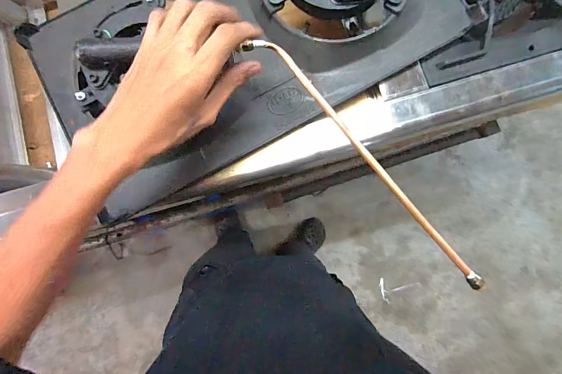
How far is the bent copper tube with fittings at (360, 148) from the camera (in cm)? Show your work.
Edges: (248, 39), (483, 282)
Actual size ≈ 34.2 cm
Apparent size = √((483 - 248)² + (282 - 39)²) = 338 px
Focal length ≈ 310 px
Distance from the camera = focal length × actual size / apparent size = 310 × 34.2 / 338 = 31.4 cm
